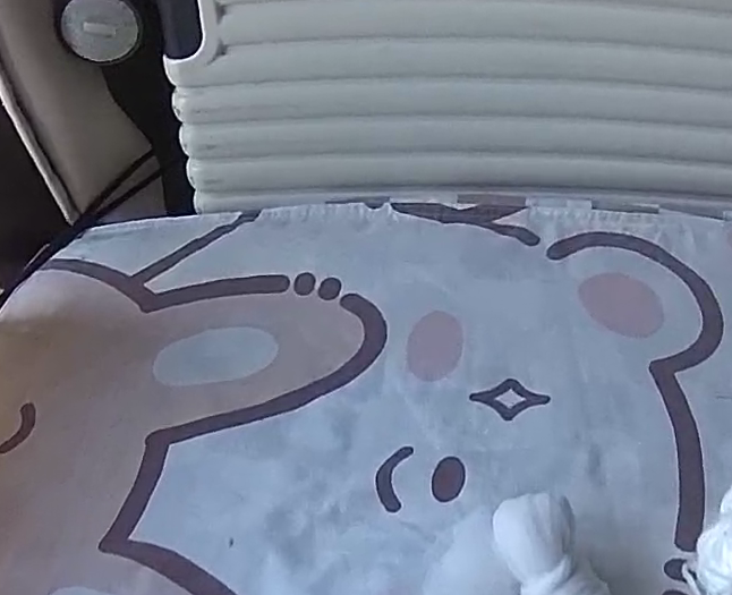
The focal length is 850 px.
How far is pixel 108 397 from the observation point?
420 millimetres

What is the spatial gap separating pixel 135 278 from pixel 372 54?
186 mm

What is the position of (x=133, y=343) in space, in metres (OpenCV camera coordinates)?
(-0.126, 0.023, 0.448)

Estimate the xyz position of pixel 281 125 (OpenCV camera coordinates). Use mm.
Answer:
(-49, -102, 490)

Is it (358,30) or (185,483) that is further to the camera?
(358,30)

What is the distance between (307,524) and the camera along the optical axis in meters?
0.348

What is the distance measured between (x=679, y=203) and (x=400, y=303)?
19.0 centimetres

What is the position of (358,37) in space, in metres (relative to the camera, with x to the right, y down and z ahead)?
(-0.004, -0.143, 0.450)

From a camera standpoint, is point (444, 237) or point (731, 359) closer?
point (731, 359)

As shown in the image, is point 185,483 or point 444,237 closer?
point 185,483

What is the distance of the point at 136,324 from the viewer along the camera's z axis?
1.508ft

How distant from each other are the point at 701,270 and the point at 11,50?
406 mm

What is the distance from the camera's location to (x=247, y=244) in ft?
1.633

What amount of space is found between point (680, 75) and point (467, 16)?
4.89 inches

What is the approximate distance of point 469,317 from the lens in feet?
1.443

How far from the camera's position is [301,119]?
48.6 cm

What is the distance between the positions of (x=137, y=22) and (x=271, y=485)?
266 millimetres

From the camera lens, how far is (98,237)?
0.528m

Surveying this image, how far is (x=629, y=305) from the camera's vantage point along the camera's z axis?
0.441 metres

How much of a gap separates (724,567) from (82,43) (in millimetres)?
421

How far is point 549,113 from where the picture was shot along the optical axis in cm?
47.6
